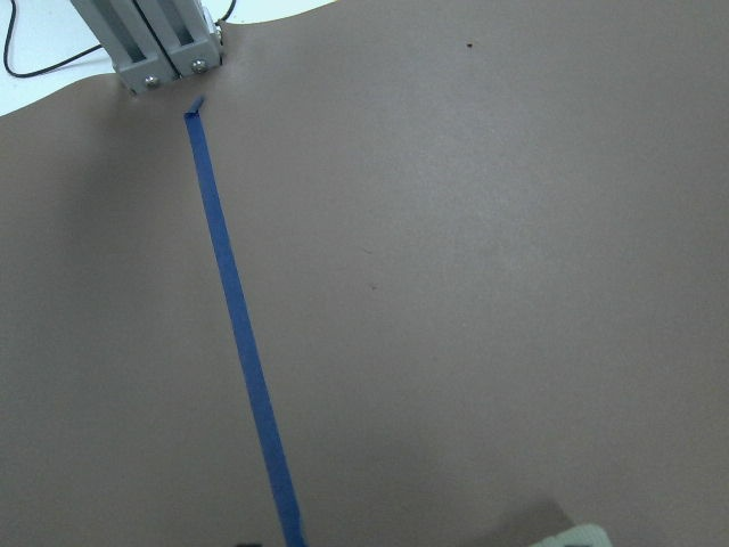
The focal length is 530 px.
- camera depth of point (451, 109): 32 centimeters
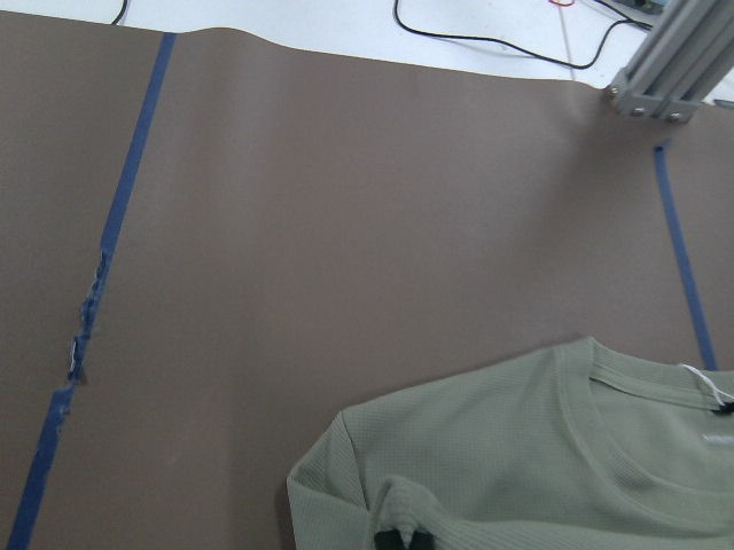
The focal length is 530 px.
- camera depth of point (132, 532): 27 centimeters
